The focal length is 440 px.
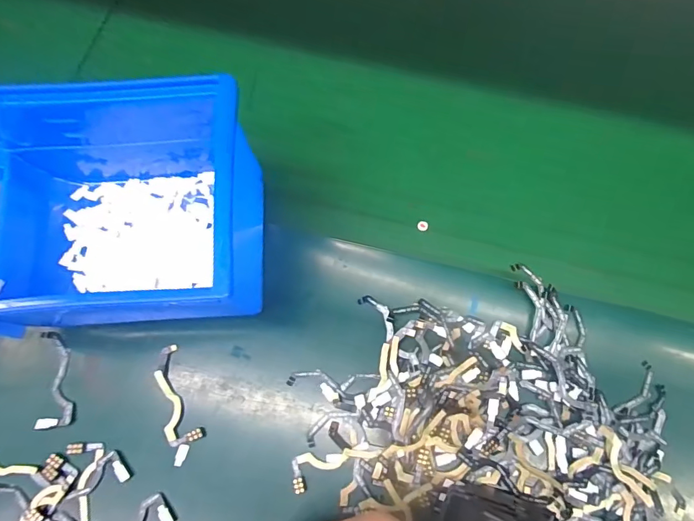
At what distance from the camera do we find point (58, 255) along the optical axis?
0.897 feet

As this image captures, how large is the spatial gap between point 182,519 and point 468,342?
175 mm

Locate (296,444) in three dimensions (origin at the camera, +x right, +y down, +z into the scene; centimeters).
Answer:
(-2.5, 9.9, 23.2)

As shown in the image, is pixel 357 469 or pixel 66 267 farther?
pixel 66 267

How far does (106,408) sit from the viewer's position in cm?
25.4

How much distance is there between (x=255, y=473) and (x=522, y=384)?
150 millimetres

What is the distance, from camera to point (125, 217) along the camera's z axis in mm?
284

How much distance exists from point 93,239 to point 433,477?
23.5 centimetres

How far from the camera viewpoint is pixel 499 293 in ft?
0.789

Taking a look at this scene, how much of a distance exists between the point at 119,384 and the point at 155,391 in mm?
23

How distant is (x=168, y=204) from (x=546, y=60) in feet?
1.505

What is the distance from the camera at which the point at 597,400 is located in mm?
214

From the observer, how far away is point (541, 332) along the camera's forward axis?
0.752ft

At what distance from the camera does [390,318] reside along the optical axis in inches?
9.51

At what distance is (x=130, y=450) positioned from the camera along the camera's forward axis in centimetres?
24.4

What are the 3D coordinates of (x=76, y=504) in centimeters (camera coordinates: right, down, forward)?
(-13.8, 12.8, 23.7)

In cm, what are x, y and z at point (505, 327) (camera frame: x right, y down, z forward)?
(8.9, 3.8, 23.4)

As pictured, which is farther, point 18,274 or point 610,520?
point 18,274

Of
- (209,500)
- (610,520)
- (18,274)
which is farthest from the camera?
(18,274)

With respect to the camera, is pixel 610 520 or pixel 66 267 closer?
pixel 610 520

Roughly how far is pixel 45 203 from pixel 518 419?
0.284 m

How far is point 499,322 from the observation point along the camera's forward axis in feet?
0.775

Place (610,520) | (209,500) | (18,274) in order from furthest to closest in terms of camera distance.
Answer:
(18,274), (209,500), (610,520)
